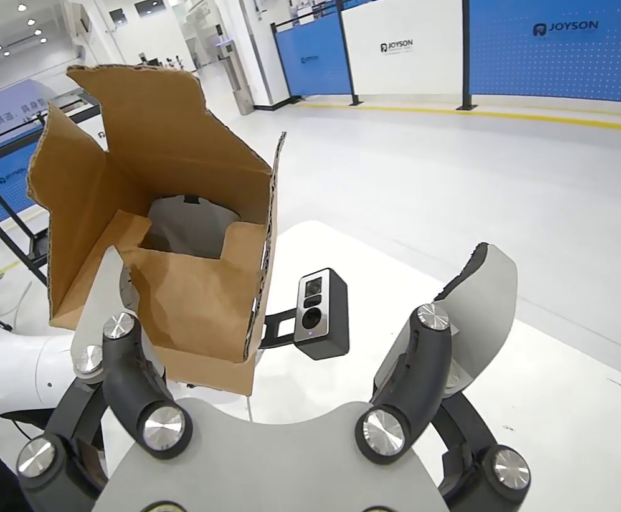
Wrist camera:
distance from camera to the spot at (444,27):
250 cm
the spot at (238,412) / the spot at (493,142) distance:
249 cm
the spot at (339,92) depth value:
371 cm
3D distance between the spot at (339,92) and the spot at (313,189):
212 cm
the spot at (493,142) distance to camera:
220 cm
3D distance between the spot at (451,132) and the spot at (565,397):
255 cm
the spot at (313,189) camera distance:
233 cm
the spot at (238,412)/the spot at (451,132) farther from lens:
the spot at (451,132)
